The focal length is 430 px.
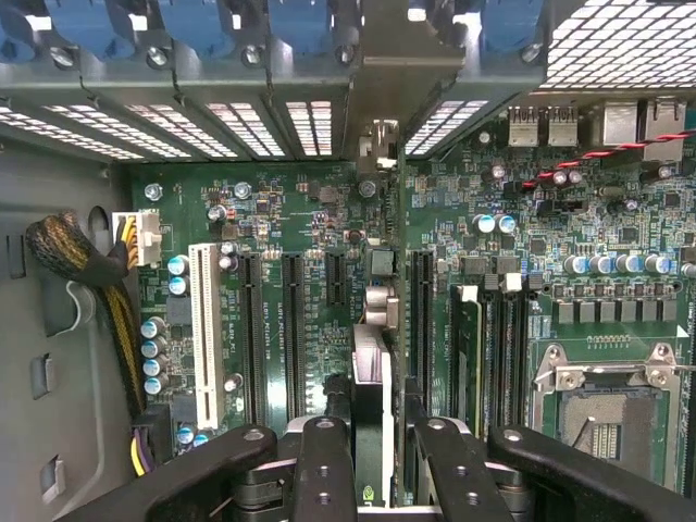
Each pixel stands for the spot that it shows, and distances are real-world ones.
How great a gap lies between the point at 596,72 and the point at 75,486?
24.8cm

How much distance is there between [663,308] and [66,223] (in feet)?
0.840

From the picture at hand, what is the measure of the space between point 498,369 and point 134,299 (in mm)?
177

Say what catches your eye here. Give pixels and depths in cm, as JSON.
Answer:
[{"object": "empty processor socket", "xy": [609, 418], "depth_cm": 21.4}, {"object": "green motherboard", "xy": [317, 218], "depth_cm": 20.4}, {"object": "gpu", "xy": [372, 381], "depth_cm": 12.0}]

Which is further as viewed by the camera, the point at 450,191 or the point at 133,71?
the point at 450,191

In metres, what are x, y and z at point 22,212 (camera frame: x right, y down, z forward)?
(-0.107, -0.018, 0.139)

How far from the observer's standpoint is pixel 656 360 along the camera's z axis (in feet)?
0.702

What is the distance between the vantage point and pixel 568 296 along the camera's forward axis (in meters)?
0.210

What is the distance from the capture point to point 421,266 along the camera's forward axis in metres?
0.203

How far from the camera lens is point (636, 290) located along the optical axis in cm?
20.9

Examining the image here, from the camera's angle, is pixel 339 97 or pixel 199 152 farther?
pixel 199 152

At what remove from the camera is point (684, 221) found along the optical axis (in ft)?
0.685

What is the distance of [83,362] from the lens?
172 mm

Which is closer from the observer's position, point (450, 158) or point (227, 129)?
point (227, 129)

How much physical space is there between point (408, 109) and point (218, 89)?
5.1 centimetres

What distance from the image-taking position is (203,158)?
190 mm

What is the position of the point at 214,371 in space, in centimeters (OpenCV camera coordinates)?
(-6.1, 4.8, 19.7)

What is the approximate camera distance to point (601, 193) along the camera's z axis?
20.5 centimetres
